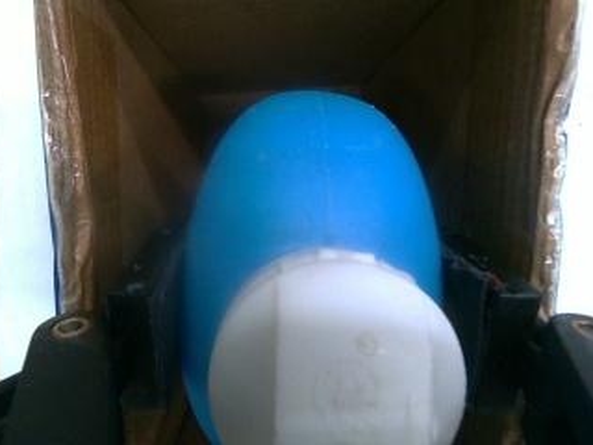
1. Depth estimate for pixel [201, 258], please.
(A) 2.0 cm
(B) 7.7 cm
(C) 3.9 cm
(B) 7.7 cm
2. What depth does the camera see pixel [225, 108] at?
(A) 22.2 cm
(B) 107.2 cm
(C) 48.8 cm
(A) 22.2 cm
3. how far is it pixel [264, 47] to pixel [345, 299]
(A) 7.5 cm
(B) 11.8 cm
(B) 11.8 cm
4. How far away from the viewer does pixel [345, 299] sit?
(A) 5.9 cm
(B) 4.1 cm
(C) 12.4 cm
(D) 8.6 cm
(A) 5.9 cm
5. I'd like the distance from the camera to pixel [406, 32].
(A) 14.3 cm
(B) 30.7 cm
(C) 6.6 cm
(A) 14.3 cm
6. Pick the farther one: pixel [264, 47] or pixel [453, 75].
(A) pixel [264, 47]
(B) pixel [453, 75]
(A) pixel [264, 47]
7. In three-dimensional space, how far apart are pixel [201, 258] and pixel [225, 108]?
(A) 79.5 cm
(B) 46.9 cm
(C) 16.3 cm
(D) 27.7 cm
(C) 16.3 cm
